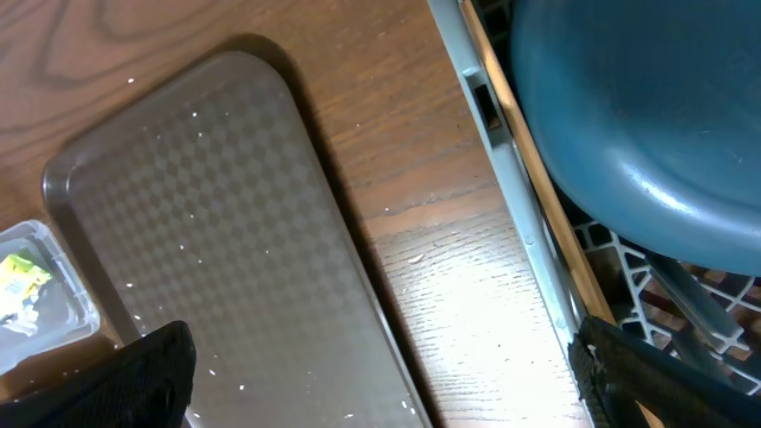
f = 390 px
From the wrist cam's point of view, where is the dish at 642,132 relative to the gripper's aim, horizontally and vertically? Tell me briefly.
Shift 0.094 m to the right and 0.040 m up.
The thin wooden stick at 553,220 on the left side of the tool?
No
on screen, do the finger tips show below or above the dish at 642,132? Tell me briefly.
In the picture, the finger tips are below the dish at 642,132.
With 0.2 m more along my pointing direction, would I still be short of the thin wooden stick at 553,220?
No
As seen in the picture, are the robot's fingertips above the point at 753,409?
Yes.
